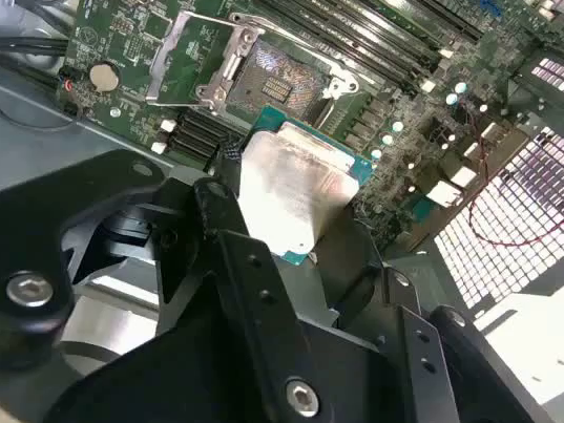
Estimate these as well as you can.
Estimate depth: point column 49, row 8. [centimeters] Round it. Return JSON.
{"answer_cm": 28}

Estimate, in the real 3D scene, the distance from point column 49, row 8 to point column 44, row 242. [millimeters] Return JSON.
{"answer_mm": 288}

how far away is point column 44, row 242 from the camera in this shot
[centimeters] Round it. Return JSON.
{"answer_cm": 7}

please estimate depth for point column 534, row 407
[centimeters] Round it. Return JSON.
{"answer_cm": 9}

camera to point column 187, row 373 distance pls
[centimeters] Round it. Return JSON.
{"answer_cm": 6}

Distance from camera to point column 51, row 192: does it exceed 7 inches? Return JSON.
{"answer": false}

